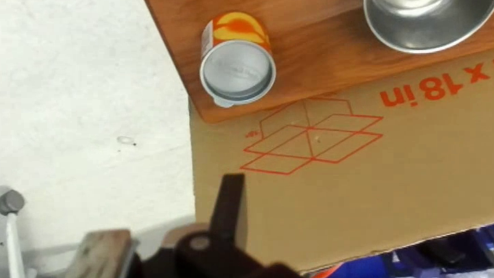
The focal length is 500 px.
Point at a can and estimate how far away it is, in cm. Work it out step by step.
Pixel: (238, 68)
Edges: (225, 13), (244, 103)
Size in pixels = √((244 - 225)² + (103 - 13)²) = 92 px
Actual size ≈ 8.2 cm
Distance = focal length × actual size / size in pixels = 500 × 8.2 / 92 = 44.6 cm
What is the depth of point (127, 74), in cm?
128.4
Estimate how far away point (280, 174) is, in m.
0.500
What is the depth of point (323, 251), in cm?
44.7
